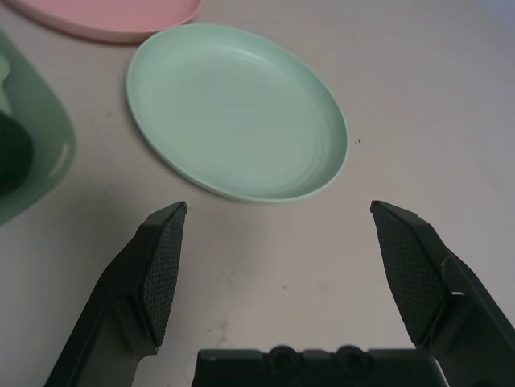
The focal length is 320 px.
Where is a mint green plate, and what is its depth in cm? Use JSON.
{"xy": [237, 109], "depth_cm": 27.5}
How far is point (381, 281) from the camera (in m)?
0.233
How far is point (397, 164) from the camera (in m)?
0.302
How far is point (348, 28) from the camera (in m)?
0.407
